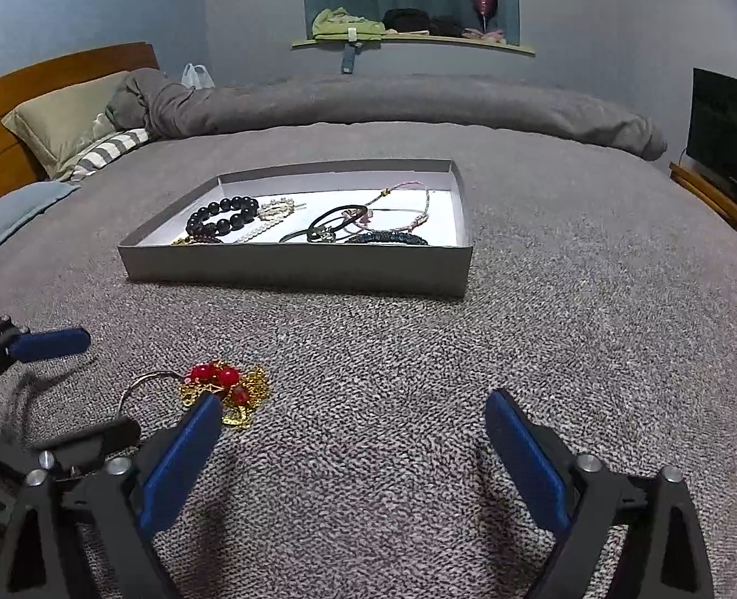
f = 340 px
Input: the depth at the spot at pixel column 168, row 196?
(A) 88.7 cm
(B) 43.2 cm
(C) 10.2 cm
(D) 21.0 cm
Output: (B) 43.2 cm
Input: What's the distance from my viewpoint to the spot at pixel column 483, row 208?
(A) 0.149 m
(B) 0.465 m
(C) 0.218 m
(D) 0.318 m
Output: (D) 0.318 m
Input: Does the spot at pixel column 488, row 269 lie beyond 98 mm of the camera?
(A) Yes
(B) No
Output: (A) Yes
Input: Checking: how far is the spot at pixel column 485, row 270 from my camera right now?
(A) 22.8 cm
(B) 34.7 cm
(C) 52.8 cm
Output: (A) 22.8 cm
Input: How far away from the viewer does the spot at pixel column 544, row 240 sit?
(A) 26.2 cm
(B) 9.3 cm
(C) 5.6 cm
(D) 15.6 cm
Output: (A) 26.2 cm
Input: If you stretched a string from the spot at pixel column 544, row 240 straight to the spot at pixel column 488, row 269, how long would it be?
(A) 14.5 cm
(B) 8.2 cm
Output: (B) 8.2 cm
